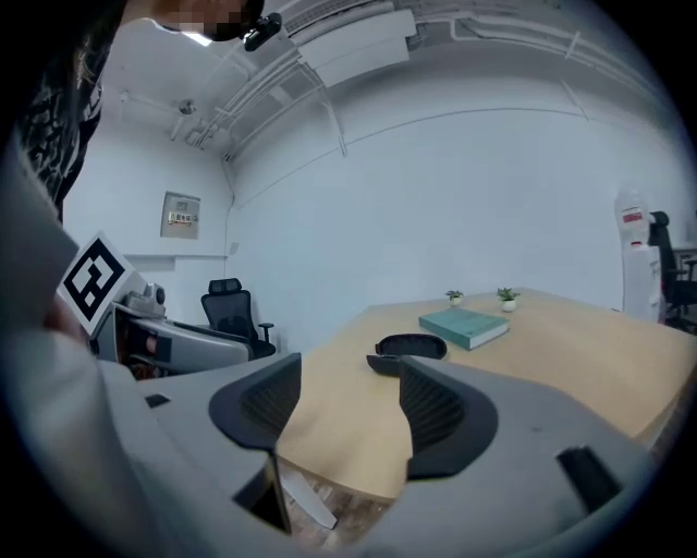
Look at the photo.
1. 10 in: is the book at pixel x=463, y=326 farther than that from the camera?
Yes.
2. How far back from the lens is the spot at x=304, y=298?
58.0 in.
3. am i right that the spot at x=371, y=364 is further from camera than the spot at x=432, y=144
No.
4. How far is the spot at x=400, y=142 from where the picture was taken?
41.3 in.
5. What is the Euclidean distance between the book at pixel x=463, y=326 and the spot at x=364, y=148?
56.9 in.
